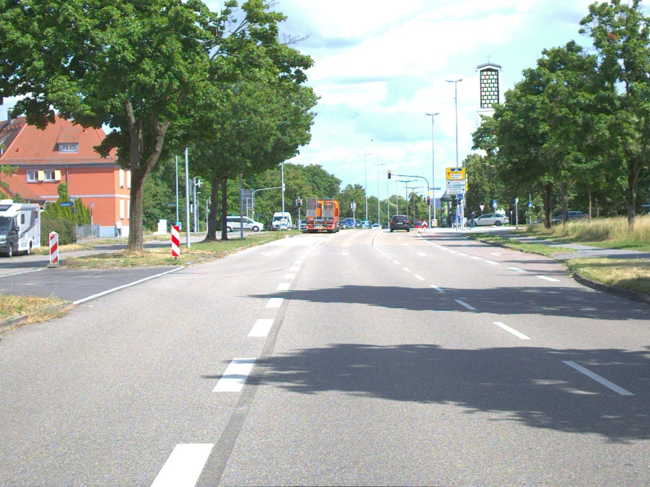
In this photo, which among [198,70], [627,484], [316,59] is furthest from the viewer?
[316,59]

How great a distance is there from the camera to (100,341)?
18268mm

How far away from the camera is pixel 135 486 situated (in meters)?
8.35

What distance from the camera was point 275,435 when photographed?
10.3 meters

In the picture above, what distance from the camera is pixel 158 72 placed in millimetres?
46910

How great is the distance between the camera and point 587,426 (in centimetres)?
1086

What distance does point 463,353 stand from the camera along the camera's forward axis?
54.9 ft

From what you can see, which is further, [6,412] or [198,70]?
[198,70]

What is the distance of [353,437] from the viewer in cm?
1013

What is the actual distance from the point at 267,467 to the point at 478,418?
2.79 metres

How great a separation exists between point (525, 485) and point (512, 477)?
28 cm

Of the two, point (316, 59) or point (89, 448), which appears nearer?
point (89, 448)

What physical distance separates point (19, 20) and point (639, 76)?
38.5 metres

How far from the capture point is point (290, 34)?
53.4m

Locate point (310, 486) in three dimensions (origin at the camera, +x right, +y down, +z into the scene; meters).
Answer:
(-0.09, 1.45, 8.36)

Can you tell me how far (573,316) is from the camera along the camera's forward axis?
23.3 metres

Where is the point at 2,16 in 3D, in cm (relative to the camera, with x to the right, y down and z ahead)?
(-1168, -815, 5041)

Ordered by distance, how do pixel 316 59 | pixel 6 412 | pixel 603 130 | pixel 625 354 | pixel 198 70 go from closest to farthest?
pixel 6 412
pixel 625 354
pixel 198 70
pixel 316 59
pixel 603 130

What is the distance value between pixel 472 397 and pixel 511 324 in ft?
28.7

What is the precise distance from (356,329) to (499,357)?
3952 millimetres

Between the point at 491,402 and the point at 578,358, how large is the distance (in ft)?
14.1

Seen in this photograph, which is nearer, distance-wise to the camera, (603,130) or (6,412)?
(6,412)

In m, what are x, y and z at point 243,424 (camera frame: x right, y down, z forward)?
(-0.64, 1.40, 10.85)
